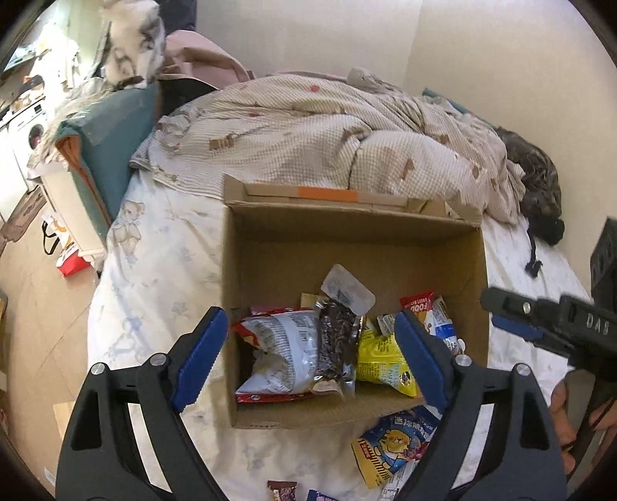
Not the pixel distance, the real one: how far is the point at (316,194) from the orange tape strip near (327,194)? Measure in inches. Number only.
0.7

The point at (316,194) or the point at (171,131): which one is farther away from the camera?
point at (171,131)

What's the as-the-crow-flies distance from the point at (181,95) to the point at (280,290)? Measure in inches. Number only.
29.9

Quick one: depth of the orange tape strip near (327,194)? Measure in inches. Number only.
14.8

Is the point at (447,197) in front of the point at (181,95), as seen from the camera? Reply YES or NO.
YES

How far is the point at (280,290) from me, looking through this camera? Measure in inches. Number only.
10.6

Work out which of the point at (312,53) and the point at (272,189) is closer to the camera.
point at (272,189)

